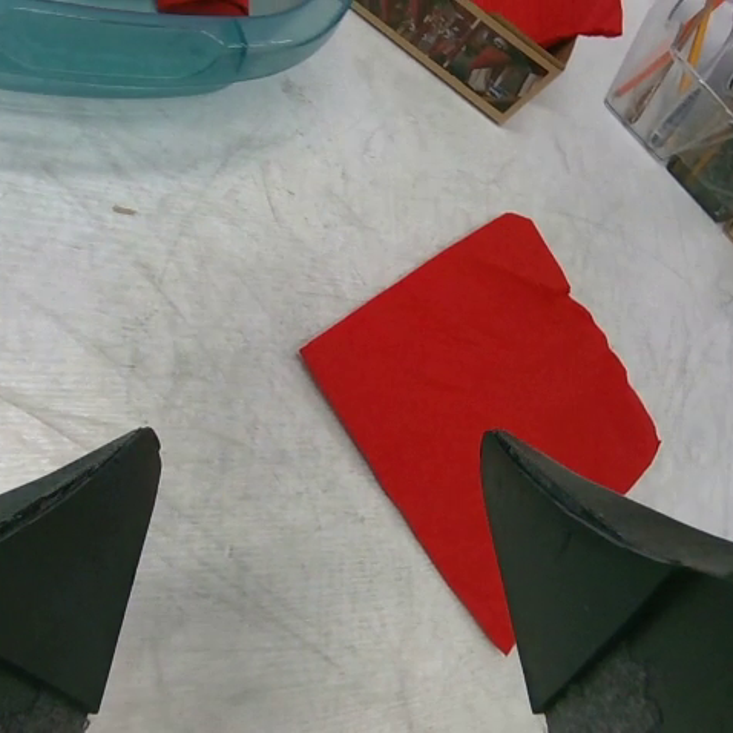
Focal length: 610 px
Q1. Are you pointing at the brown cardboard box located at 483,57 closely enough that the miss is under 50 millimetres?
1) No
2) Yes
A1. 1) No

Q2. How far the fingers are from the napkin located at 479,342?
1) 673 millimetres
2) 241 millimetres
3) 403 millimetres
4) 1126 millimetres
A2. 2) 241 millimetres

Q3. What depth does the camera see the brown cardboard box located at 483,57 at?
1) 197 millimetres
2) 378 millimetres
A3. 2) 378 millimetres

